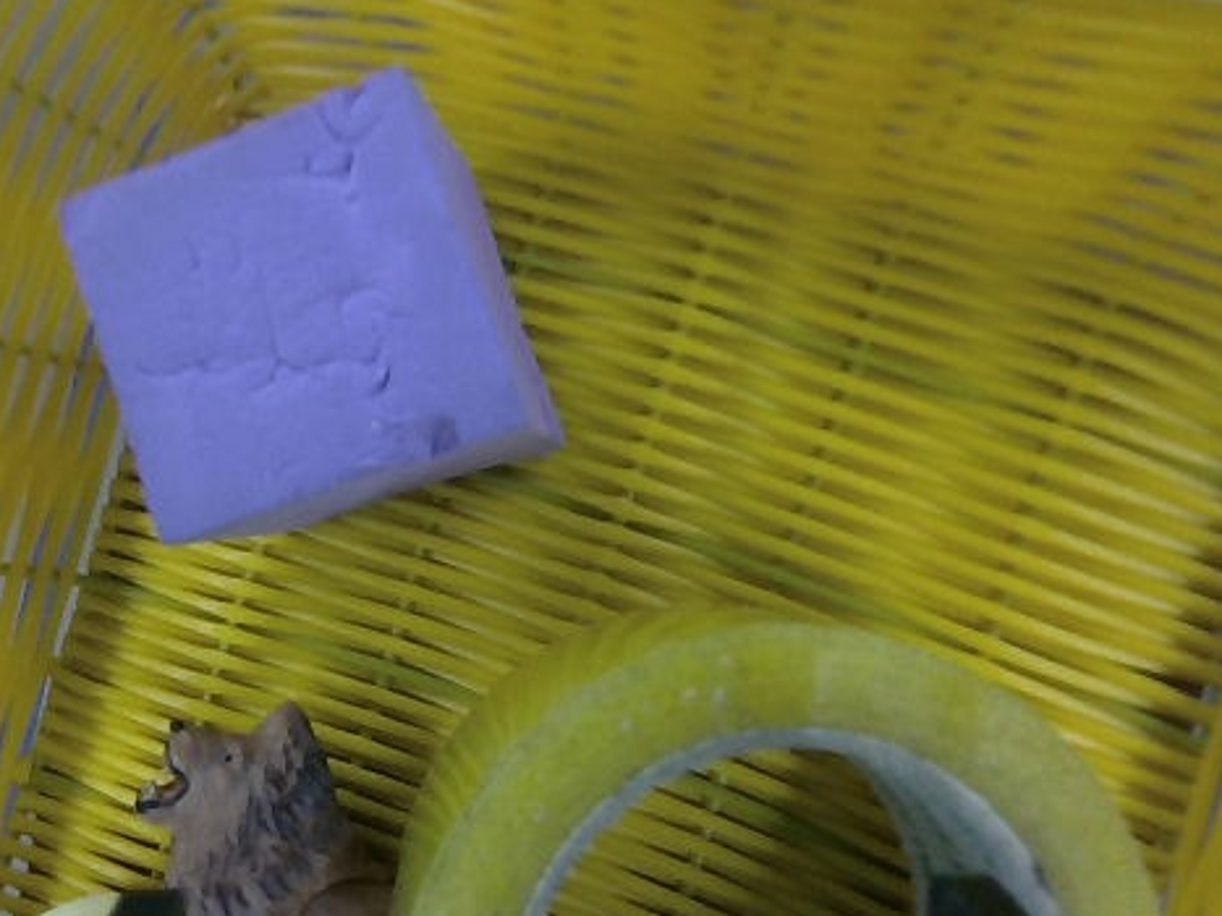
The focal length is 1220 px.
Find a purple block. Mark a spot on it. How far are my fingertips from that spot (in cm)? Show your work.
Where the fingertips would meet: at (551, 912), depth ≈ 16.0 cm
Purple block: at (312, 338), depth ≈ 18.1 cm
Forward = object depth - fingertip depth = 18.1 - 16.0 = 2.1 cm
Right of the fingertips ≈ -3.4 cm
Down from the fingertips ≈ -7.8 cm
Straight-line distance = √(forward² + right² + down²) = √(2.1² + (-3.4)² + (-7.8)²) = 8.8 cm
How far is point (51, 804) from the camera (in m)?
0.24
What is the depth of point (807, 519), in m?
0.21
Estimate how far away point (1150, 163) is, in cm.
18.1
